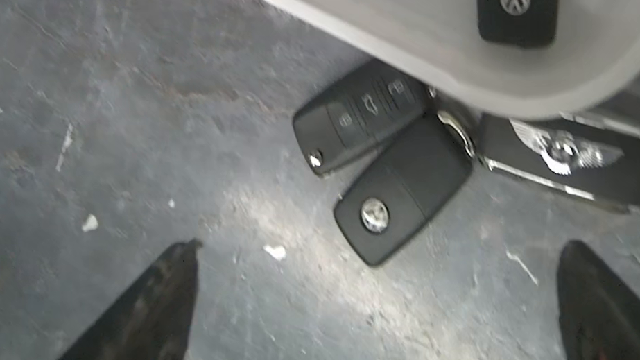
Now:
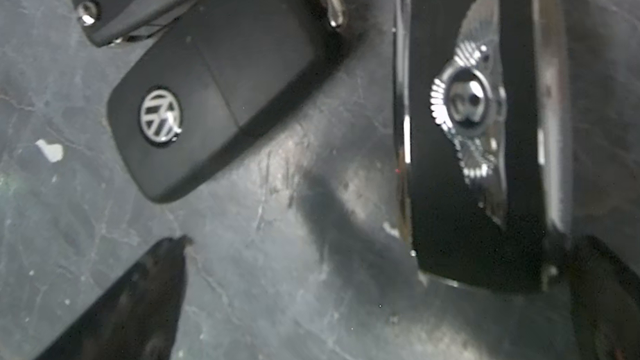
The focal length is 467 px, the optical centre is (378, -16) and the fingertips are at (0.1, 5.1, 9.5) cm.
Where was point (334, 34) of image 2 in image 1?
[469, 160]
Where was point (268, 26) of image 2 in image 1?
[434, 158]
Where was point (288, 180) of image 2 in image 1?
[445, 242]
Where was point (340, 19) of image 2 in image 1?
[471, 150]
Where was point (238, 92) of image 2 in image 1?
[422, 196]
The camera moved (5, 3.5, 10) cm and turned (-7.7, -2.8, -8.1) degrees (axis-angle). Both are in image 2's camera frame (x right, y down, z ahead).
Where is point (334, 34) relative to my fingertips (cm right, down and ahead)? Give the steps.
In image 1: (469, 160)
Lens distortion: small
Corrected for the turn = (469, 160) rotated by (7.7, 2.8, 8.1) degrees = (468, 105)
Shift in x = 468 - 334 = 134 px
Pixels from centre = 468 - 378 = 90 px
Depth = (focal length * move right - pixels from centre * move ahead) / shift = (467 * 5 - 90 * 10) / 134 = (2335 - 900) / 134 = 1435 / 134 = 10.7 cm
Right of the camera = (x - centre x) * depth / focal length = (334 - 378) * 10.7 / 467 = -1.0 cm
Down from the camera = (y - centre y) * depth / focal length = (34 - (-16)) * 10.7 / 467 = 1.1 cm
Offset = (right, down, depth) - fingertips = (-1.0, 1.1, 10.7) - (0.1, 5.1, 9.5) = (-1.1, -4.0, 1.2) cm
Is that point where the fingertips would close? no
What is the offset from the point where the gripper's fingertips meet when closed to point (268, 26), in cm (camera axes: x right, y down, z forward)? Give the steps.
In image 1: (434, 158)
Lens distortion: small
Corrected for the turn = (434, 158) rotated by (7.7, 2.8, 8.1) degrees = (435, 98)
Shift in x = 435 - 268 = 167 px
Pixels from centre = 435 - 378 = 57 px
Depth = (focal length * move right - pixels from centre * move ahead) / shift = (467 * 5 - 57 * 10) / 167 = (2335 - 570) / 167 = 1765 / 167 = 10.6 cm
Right of the camera = (x - centre x) * depth / focal length = (268 - 378) * 10.6 / 467 = -2.5 cm
Down from the camera = (y - centre y) * depth / focal length = (26 - (-16)) * 10.6 / 467 = 1.0 cm
Offset = (right, down, depth) - fingertips = (-2.5, 1.0, 10.6) - (0.1, 5.1, 9.5) = (-2.6, -4.1, 1.1) cm
Is that point where the fingertips would close? no
